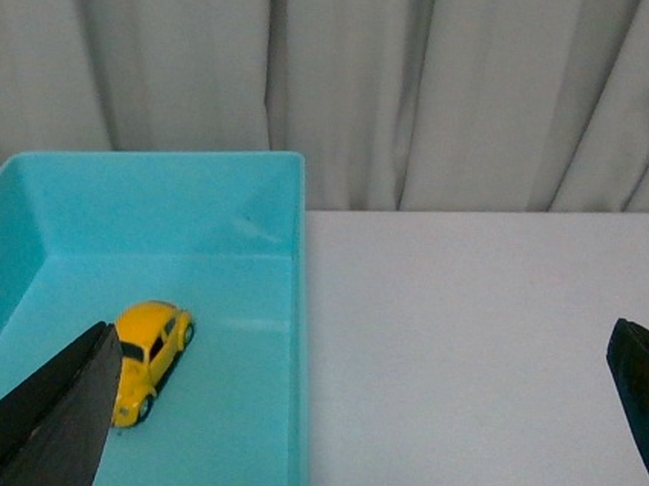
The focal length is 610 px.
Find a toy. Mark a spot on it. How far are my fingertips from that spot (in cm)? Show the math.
Where the fingertips would meet: at (354, 327), depth ~ 10.2 cm
Toy: at (154, 328), depth ~ 38.7 cm
Ahead = object depth - fingertip depth = 38.7 - 10.2 = 28.5 cm
Right of the fingertips ~ -10.2 cm
Down from the fingertips ~ 6.1 cm
Total distance = sqrt(ahead**2 + right**2 + down**2) = sqrt(28.5**2 + (-10.2)**2 + 6.1**2) = 30.9 cm
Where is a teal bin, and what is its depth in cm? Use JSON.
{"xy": [73, 236], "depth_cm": 53.9}
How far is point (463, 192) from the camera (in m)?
0.586
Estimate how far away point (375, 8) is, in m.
0.478
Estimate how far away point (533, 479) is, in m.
0.362
